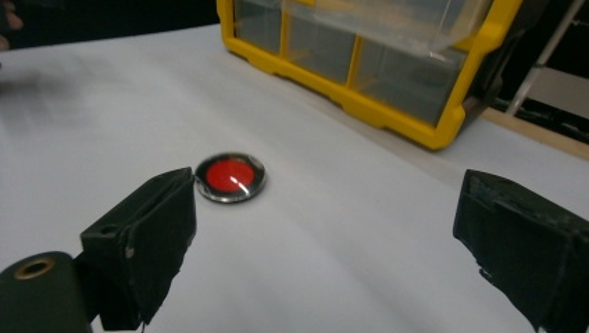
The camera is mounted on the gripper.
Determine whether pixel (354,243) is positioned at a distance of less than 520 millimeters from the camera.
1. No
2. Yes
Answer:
2.
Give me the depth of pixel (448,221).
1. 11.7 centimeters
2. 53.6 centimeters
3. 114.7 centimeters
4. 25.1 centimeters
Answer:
4.
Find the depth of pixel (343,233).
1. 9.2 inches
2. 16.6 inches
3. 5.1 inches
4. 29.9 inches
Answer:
1.
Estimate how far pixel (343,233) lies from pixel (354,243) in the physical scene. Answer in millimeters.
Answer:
11 millimeters
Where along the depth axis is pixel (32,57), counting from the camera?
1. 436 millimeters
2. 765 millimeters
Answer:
1.
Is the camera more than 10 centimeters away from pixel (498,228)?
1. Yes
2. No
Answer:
2.
